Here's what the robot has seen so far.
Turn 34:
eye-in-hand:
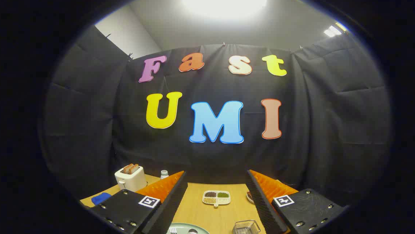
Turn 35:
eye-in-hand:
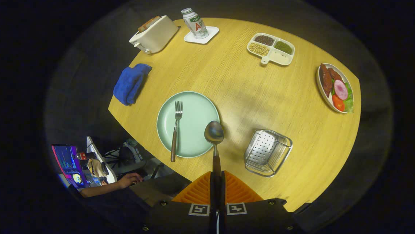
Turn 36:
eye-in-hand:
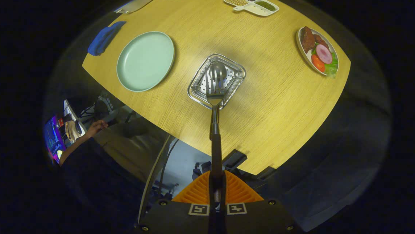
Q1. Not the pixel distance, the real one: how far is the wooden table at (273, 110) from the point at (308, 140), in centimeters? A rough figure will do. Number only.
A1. 23

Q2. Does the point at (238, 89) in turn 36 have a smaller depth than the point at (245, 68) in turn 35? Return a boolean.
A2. true

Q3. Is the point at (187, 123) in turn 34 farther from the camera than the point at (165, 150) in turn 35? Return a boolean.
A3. true

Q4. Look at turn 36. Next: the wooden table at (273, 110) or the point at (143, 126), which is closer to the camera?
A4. wooden table at (273, 110)

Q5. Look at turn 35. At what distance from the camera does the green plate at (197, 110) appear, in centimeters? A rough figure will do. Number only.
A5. 35

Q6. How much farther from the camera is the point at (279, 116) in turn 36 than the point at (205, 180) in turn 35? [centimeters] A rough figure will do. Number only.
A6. 18

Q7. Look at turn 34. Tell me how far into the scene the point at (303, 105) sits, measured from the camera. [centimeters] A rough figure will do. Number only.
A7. 65

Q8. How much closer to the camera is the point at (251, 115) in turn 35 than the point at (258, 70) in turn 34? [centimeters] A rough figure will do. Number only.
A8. 47

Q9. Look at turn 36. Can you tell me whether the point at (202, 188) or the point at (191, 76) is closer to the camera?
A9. point at (202, 188)

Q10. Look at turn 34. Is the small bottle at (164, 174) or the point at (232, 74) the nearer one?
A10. small bottle at (164, 174)

